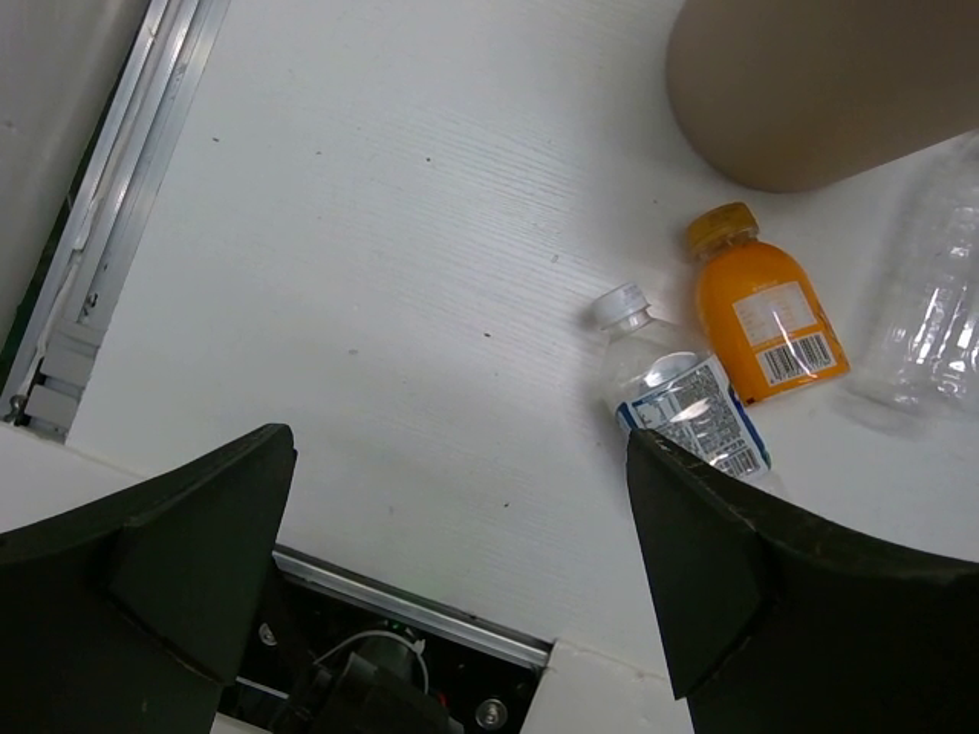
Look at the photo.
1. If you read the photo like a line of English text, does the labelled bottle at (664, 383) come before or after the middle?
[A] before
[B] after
B
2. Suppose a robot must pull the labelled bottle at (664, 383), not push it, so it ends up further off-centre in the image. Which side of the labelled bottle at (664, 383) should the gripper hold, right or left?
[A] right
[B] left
A
